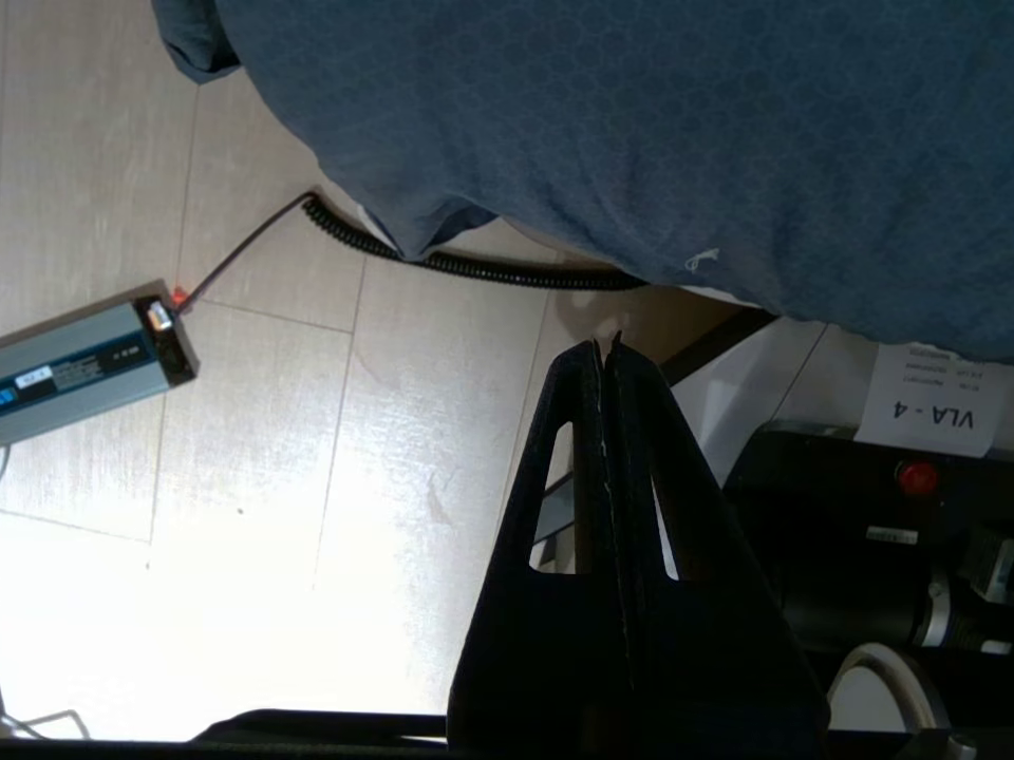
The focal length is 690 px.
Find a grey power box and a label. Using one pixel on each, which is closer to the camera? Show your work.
Grey power box: pixel (101, 357), depth ≈ 73.7 cm
Label: pixel (937, 394), depth ≈ 48.4 cm
Comparison: 48.4 < 73.7
Answer: label
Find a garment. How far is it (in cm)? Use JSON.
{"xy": [918, 167], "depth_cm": 17.2}
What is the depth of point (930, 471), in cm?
49.9
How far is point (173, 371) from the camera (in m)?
0.74
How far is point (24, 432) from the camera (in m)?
0.77
